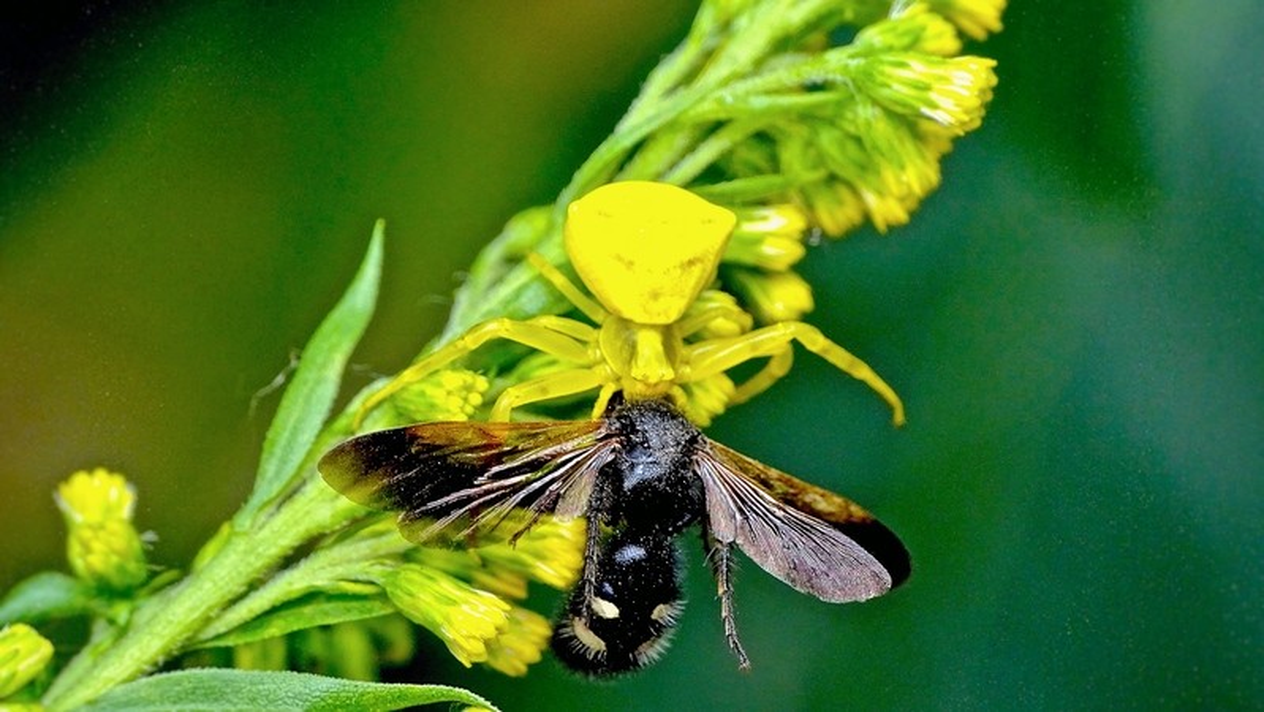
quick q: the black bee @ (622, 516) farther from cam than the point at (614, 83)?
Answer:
No
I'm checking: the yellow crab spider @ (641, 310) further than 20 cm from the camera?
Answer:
No
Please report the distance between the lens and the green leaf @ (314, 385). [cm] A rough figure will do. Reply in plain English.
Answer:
The green leaf @ (314, 385) appears at a camera distance of 10 cm.
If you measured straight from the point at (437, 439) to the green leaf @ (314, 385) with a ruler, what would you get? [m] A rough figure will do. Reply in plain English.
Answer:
A straight line from the point at (437, 439) to the green leaf @ (314, 385) would be 0.01 m long.
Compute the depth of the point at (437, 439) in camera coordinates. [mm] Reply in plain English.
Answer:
The range from the camera to the point at (437, 439) is 96 mm.
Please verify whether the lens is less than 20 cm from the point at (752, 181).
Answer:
Yes
